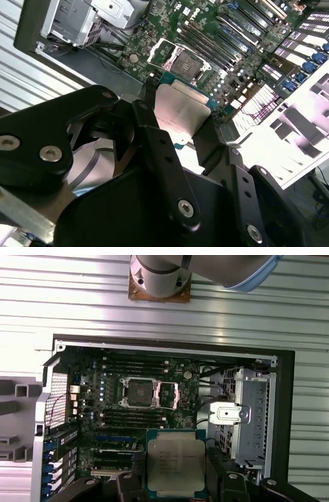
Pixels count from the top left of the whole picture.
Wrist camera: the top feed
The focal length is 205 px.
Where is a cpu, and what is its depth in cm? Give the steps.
Position in the image: (177, 105)
Opposite edges: (155, 93), (200, 127)
Apparent span = √((200 − 155)² + (127 − 93)²) = 56 px
True span ≈ 4.2 cm
Distance from the camera = focal length × true span / apparent span = 205 × 4.2 / 56 = 15.4 cm
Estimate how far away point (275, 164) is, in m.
0.647
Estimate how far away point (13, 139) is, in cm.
6.1
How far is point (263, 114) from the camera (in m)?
0.397
